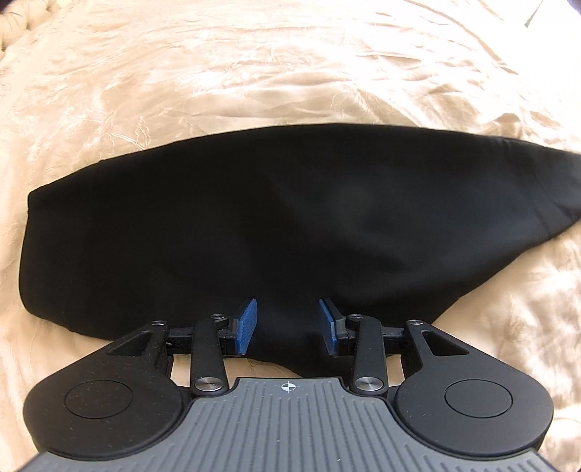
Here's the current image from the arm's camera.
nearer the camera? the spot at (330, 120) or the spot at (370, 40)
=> That would be the spot at (330, 120).
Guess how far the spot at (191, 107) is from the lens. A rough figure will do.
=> Estimated at 22 centimeters.
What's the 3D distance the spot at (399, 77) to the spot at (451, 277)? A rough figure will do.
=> That's roughly 23 centimeters.
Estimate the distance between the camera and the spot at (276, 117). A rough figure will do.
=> About 21 centimeters from the camera.
